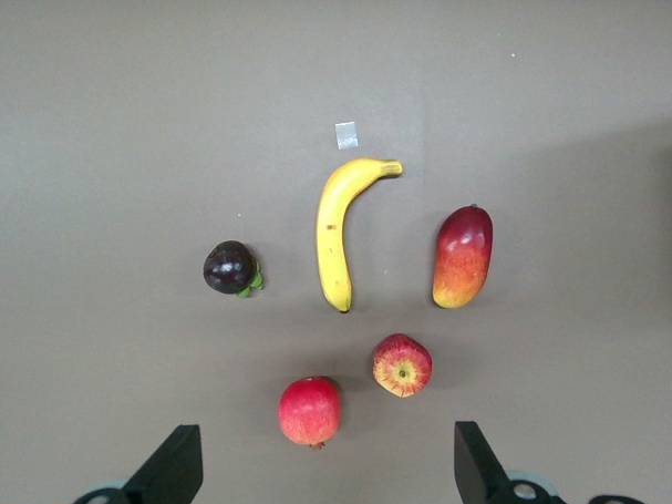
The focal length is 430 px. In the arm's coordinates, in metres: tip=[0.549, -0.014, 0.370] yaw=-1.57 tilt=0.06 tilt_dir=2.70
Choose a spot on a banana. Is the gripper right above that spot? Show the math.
Banana: at (358, 174)
Where the gripper would land: (357, 276)
Error right in the picture ≈ 0.004 m
Error up in the picture ≈ 0.123 m
Picture right, in the arm's axes = (cos(yaw), sin(yaw)) = (cos(-1.57), sin(-1.57)) = (0.001, -1.000)
Picture up, in the arm's axes = (-sin(yaw), cos(yaw)) = (1.000, 0.001)
Move = error right * picture right + error up * picture up = 0.004 * (0.001, -1.000) + 0.123 * (1.000, 0.001) = (0.123, -0.004) m
New position = tip + move = (0.549, -0.014) + (0.123, -0.004) = (0.672, -0.018) m
Distance to move = sqrt(0.123^2 + (-0.004)^2) = 0.123 m
Lined up (within 0.02 m)? 0.123 >= 0.02, so no
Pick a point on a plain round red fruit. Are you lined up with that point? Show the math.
Plain round red fruit: at (308, 407)
Where the gripper would land: (357, 276)
Error right in the picture ≈ -0.058 m
Error up in the picture ≈ -0.142 m
Picture right, in the arm's axes = (cos(yaw), sin(yaw)) = (cos(-1.57), sin(-1.57)) = (0.001, -1.000)
Picture up, in the arm's axes = (-sin(yaw), cos(yaw)) = (1.000, 0.001)
Move = error right * picture right + error up * picture up = -0.058 * (0.001, -1.000) + (-0.142) * (1.000, 0.001) = (-0.142, 0.058) m
New position = tip + move = (0.549, -0.014) + (-0.142, 0.058) = (0.407, 0.044) m
Distance to move = sqrt((-0.142)^2 + 0.058^2) = 0.153 m
Lined up (within 0.02 m)? 0.153 >= 0.02, so no
